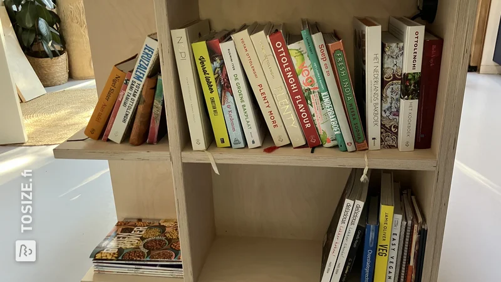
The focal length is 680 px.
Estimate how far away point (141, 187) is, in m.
1.799
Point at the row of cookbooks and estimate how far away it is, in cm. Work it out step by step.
Pixel: (310, 84)
Opposite edges: (180, 83), (436, 88)
Size in pixels = √((436 − 180)² + (88 − 83)²) = 256 px
Real size ≈ 50.7 cm
Distance from the camera = focal length × real size / size in pixels = 680 × 50.7 / 256 = 134.7 cm
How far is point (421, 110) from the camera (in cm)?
133.7
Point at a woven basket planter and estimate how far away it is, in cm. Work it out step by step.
Pixel: (51, 69)
Opposite edges: (27, 59), (67, 74)
Size in pixels = √((67 − 27)² + (74 − 59)²) = 43 px
Real size ≈ 28.9 cm
Distance from the camera = focal length × real size / size in pixels = 680 × 28.9 / 43 = 457.0 cm
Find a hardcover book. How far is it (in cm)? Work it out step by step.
Pixel: (408, 77)
Opposite edges: (408, 19), (408, 150)
Size in pixels = 150 − 19 = 131 px
Real size ≈ 25.2 cm
Distance from the camera = focal length × real size / size in pixels = 680 × 25.2 / 131 = 130.8 cm
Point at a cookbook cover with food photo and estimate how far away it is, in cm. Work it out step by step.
Pixel: (141, 242)
Opposite edges: (94, 249), (178, 239)
Size in pixels = √((178 − 94)² + (249 − 239)²) = 85 px
Real size ≈ 21.5 cm
Distance from the camera = focal length × real size / size in pixels = 680 × 21.5 / 85 = 172.0 cm
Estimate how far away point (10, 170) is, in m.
2.846
